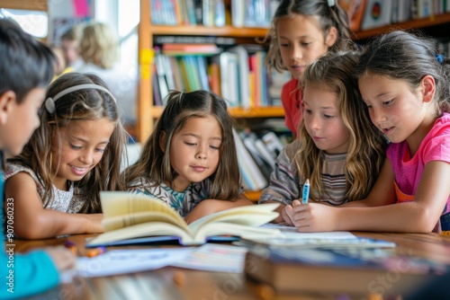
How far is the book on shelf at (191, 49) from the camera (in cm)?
296.5
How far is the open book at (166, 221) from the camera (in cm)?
104.1
